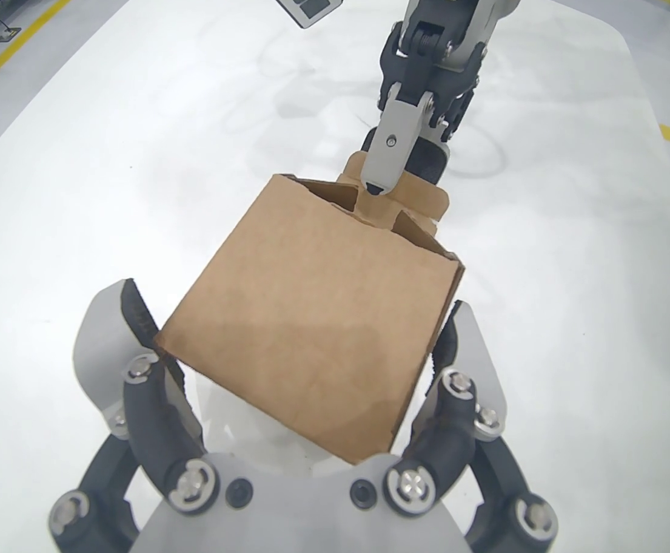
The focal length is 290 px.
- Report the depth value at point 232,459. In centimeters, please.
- Point 232,459 sits about 5.8 centimeters away.
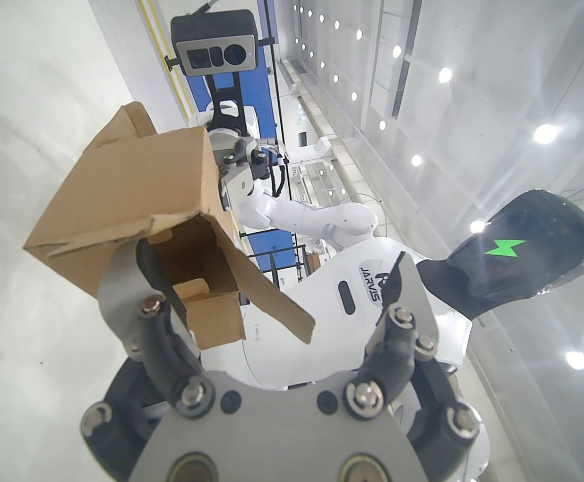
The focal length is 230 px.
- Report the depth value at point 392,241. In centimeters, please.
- Point 392,241 sits about 52.4 centimeters away.
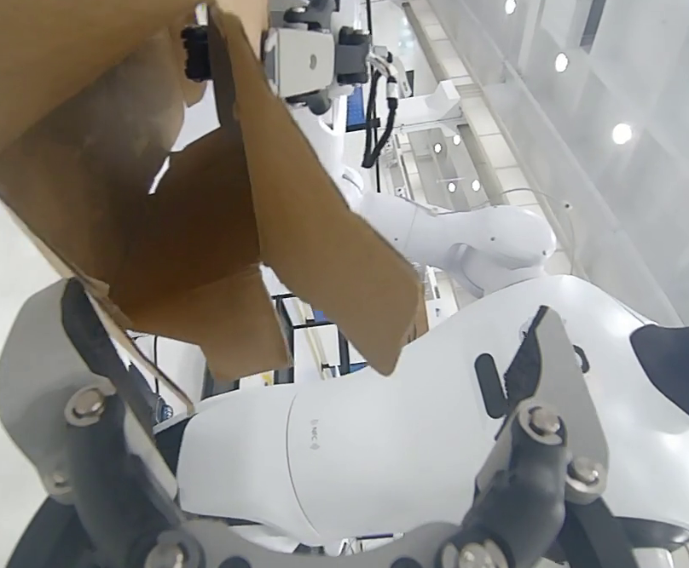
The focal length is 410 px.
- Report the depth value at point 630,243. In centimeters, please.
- Point 630,243 sits about 430.8 centimeters away.
